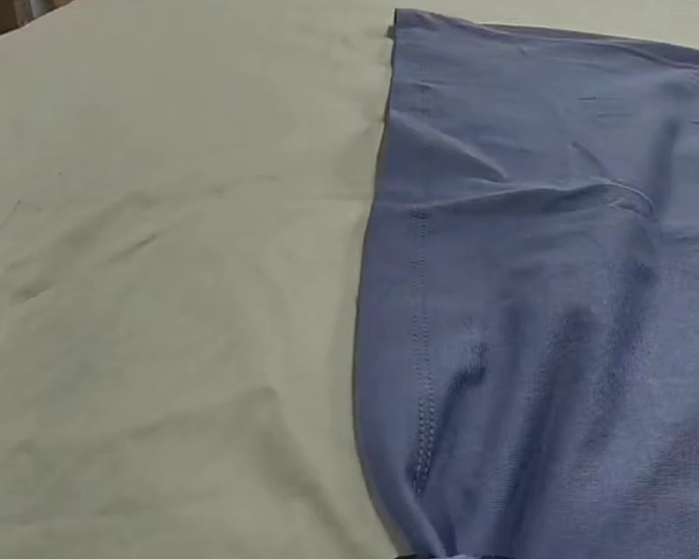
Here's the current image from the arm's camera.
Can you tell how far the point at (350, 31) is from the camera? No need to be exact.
About 40 centimetres
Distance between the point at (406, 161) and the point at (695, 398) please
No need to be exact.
About 15 centimetres
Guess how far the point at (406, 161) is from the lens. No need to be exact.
About 22 centimetres
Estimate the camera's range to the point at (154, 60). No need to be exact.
About 39 centimetres
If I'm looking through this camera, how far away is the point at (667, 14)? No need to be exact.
About 58 centimetres
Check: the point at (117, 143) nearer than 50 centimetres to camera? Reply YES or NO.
YES
